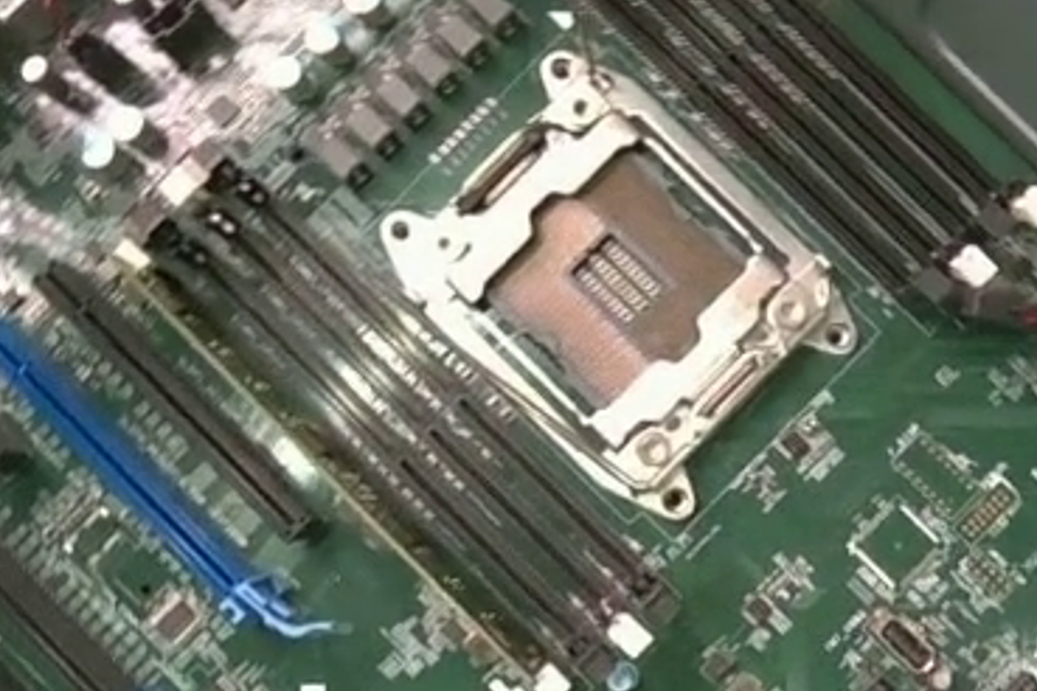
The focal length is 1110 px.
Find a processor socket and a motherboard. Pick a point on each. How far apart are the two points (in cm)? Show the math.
Processor socket: pixel (602, 265), depth ≈ 26.9 cm
Motherboard: pixel (403, 428), depth ≈ 27.0 cm
Gap in the image plane ≈ 6.3 cm
Depth gap = 27.0 - 26.9 = 0.1 cm
Total distance = √(gap in the image plane² + depth gap²) = √(6.3² + 0.1²) = 6.3 cm
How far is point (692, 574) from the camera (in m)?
0.268
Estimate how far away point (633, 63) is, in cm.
27.2
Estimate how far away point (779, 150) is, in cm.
26.8
